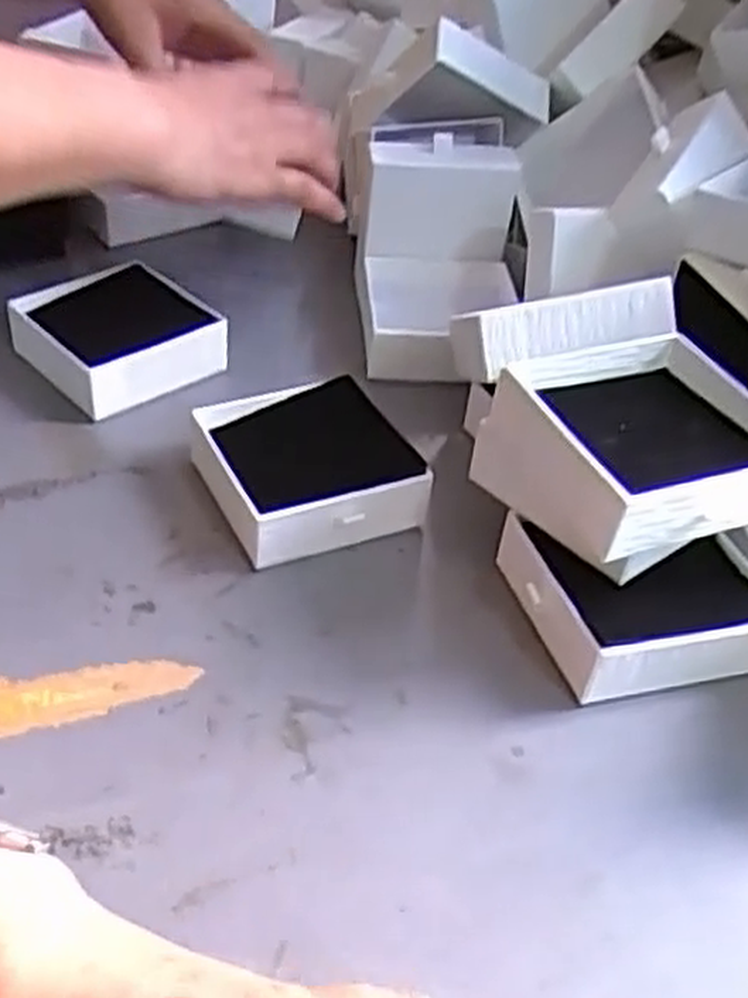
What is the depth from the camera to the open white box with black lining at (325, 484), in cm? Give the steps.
Opposite edges: (211, 498), (413, 444)
Physical size parallel to the image plane ≈ 9.9 cm
Apparent size = √((413 − 211)² + (498 − 444)²) = 209 px
Focal length ≈ 1010 px
Distance = focal length × physical size ÷ apparent size = 1010 × 9.9 ÷ 209 = 47.8 cm
